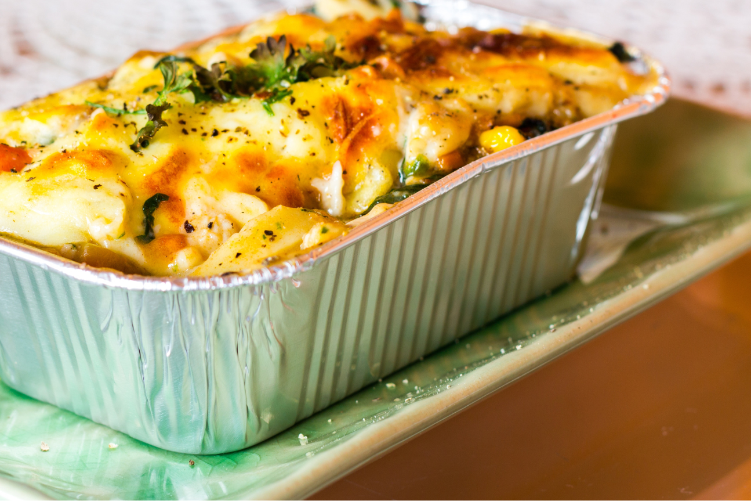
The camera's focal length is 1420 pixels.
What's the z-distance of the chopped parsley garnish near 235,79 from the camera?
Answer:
316 mm
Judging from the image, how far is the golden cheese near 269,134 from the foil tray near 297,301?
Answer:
41 mm
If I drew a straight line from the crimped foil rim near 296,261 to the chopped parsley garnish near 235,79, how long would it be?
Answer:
67 mm
